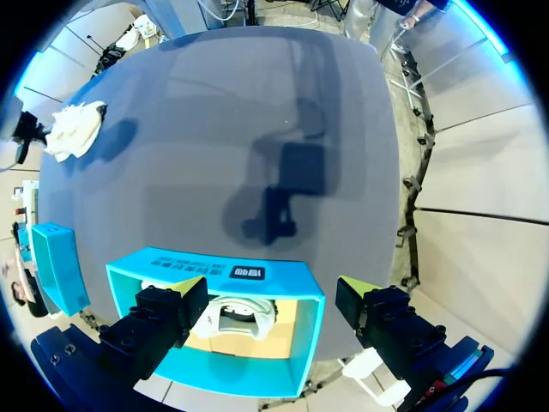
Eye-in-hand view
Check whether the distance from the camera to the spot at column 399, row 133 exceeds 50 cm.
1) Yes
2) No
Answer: 1
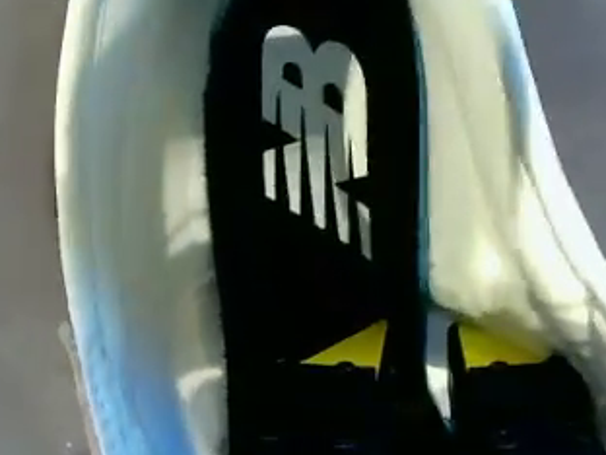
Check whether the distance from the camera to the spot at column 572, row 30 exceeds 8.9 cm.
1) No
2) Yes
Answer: 2
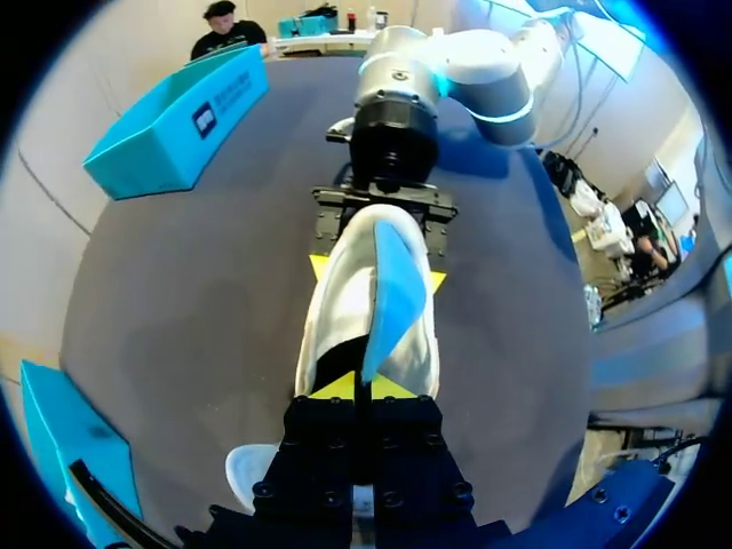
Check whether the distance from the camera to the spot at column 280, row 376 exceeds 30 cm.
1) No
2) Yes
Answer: 1
